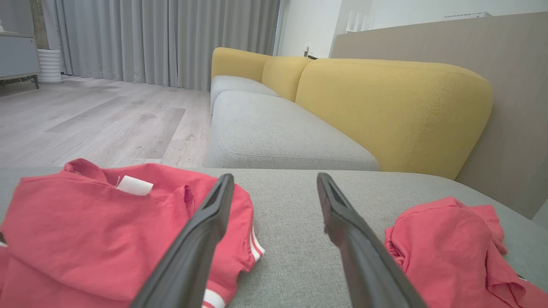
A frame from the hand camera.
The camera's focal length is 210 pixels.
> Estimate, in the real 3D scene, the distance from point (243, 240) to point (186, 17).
about 3.51 m
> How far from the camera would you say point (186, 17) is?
about 2.79 m
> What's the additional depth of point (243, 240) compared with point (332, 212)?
about 0.12 m
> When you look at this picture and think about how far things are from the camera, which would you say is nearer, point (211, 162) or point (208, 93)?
point (211, 162)
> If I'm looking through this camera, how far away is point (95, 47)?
about 2.65 m
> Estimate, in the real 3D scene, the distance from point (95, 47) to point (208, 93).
about 1.55 m
